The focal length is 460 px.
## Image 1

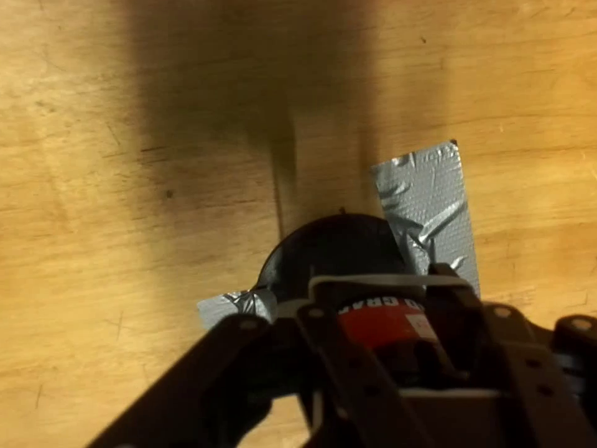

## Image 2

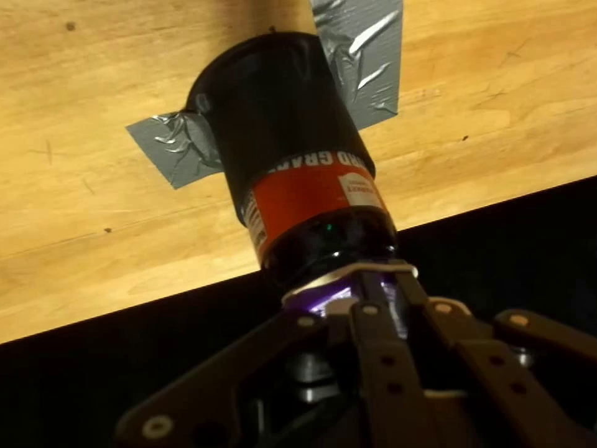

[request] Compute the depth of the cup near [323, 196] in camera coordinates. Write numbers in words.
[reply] Eight inches
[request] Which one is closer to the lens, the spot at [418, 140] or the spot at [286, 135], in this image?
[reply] The spot at [286, 135]
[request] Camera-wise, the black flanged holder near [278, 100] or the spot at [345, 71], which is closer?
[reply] The black flanged holder near [278, 100]
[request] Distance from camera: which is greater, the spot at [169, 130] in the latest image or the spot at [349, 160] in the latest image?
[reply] The spot at [169, 130] in the latest image
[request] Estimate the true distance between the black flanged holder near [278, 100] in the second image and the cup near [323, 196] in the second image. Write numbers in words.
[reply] Two inches
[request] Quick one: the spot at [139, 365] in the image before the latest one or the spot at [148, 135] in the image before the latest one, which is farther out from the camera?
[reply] The spot at [139, 365] in the image before the latest one
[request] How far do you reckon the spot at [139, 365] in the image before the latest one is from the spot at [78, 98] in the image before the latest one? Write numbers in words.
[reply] Six inches
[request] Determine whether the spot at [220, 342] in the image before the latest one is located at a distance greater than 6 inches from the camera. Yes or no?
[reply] No
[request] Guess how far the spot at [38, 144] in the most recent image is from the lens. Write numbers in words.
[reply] Ten inches
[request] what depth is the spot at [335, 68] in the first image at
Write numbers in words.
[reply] Nine inches
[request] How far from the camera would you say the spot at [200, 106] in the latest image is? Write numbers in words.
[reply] Ten inches
